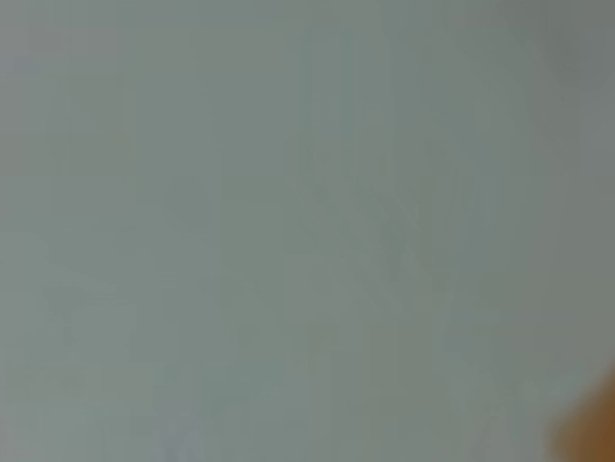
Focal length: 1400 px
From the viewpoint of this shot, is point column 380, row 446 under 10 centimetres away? nope
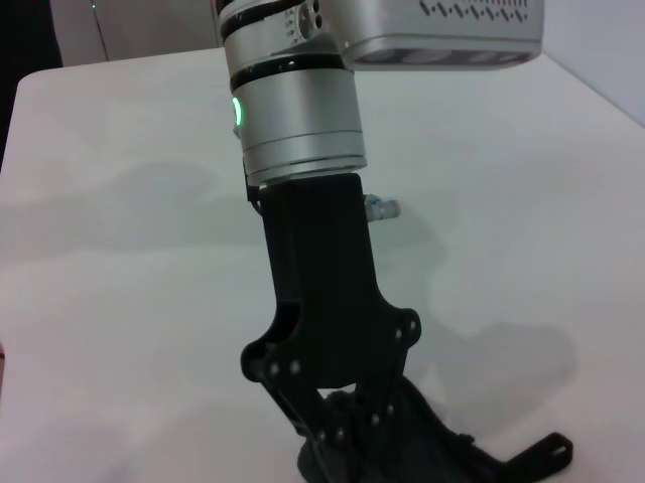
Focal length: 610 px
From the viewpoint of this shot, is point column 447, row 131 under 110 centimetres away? yep
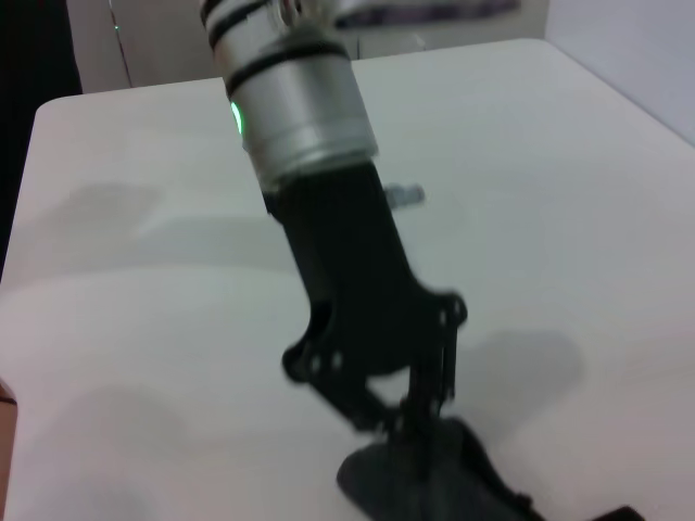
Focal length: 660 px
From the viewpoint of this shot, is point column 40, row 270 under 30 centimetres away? nope
